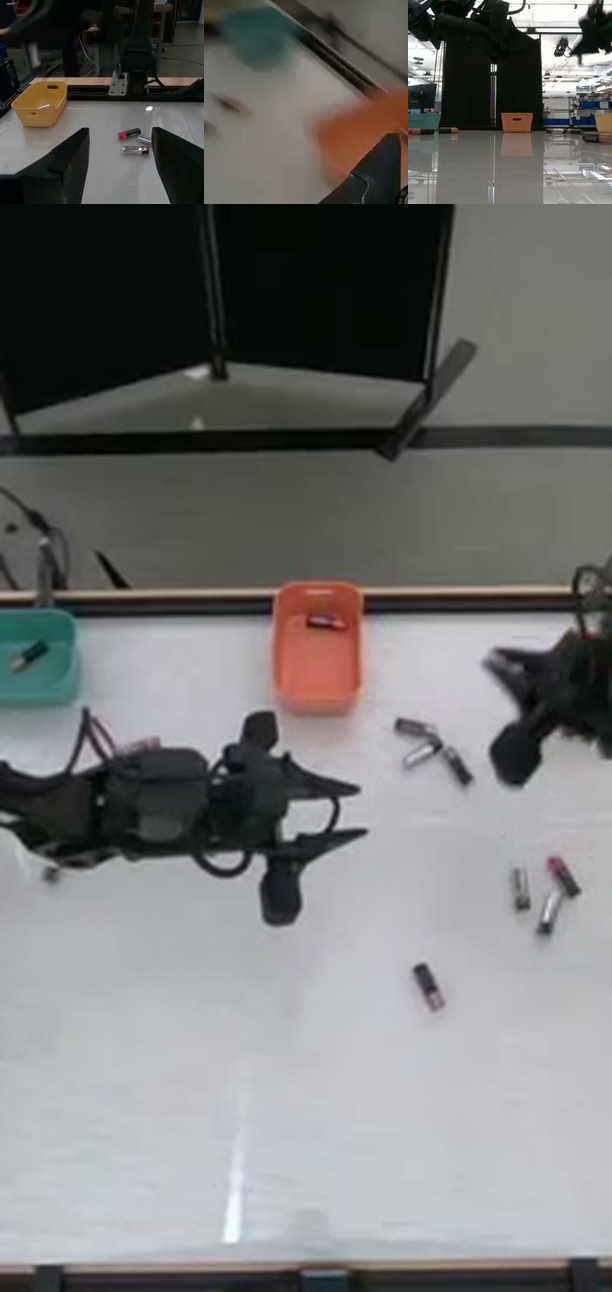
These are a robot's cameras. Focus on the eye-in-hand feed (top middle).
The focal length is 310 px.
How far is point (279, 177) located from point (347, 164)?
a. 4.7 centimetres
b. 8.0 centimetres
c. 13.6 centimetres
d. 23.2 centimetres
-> b
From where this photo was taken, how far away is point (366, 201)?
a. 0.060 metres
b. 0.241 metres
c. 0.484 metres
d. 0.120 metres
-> a
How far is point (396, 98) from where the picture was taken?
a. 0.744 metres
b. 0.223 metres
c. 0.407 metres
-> c
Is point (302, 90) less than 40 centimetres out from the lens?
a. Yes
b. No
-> b
